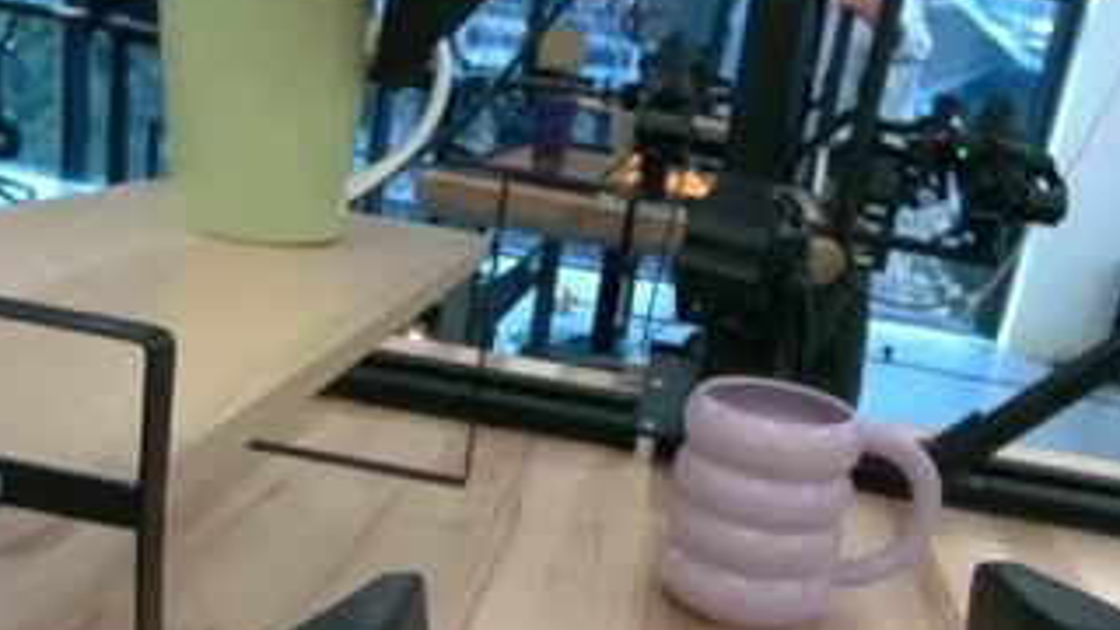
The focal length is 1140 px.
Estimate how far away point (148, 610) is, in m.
0.26
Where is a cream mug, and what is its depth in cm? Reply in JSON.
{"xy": [264, 22], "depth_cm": 46.5}
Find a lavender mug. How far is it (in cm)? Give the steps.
Location: (754, 565)
Endpoints: (783, 624), (825, 397)
Size in the image = √((825 - 783)² + (624 - 397)²) = 231 px
True size ≈ 11.6 cm
Depth = focal length × true size / size in the image = 1140 × 11.6 / 231 = 57.2 cm
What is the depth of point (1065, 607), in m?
0.09
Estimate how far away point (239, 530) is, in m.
0.57
